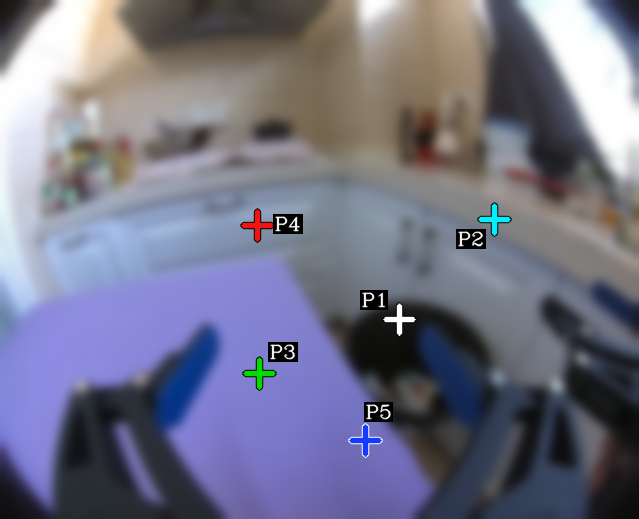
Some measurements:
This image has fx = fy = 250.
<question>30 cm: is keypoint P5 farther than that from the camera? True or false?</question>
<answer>False</answer>
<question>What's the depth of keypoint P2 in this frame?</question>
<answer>Around 33 cm</answer>
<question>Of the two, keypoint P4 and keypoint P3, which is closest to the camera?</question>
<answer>Keypoint P3</answer>
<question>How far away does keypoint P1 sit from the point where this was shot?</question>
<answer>Around 49 cm</answer>
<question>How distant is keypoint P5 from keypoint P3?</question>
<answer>Around 14 cm</answer>
